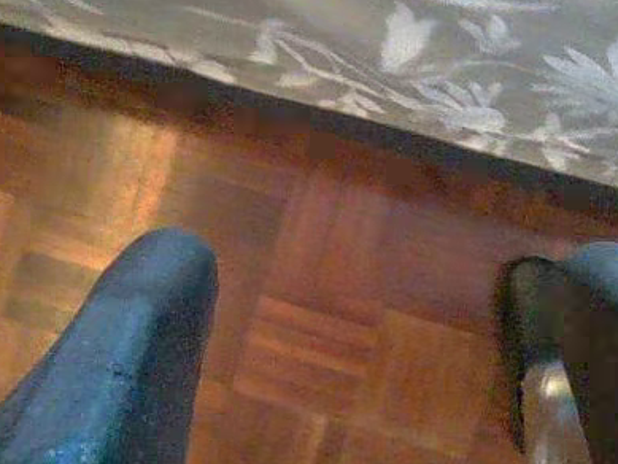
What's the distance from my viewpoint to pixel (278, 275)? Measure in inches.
approximately 27.5in

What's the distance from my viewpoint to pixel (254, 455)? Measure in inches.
approximately 27.8in

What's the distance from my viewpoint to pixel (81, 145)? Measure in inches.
approximately 28.4in

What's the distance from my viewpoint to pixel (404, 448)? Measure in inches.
approximately 26.8in

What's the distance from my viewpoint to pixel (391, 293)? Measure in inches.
approximately 26.7in

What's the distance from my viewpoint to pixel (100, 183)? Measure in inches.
approximately 28.3in

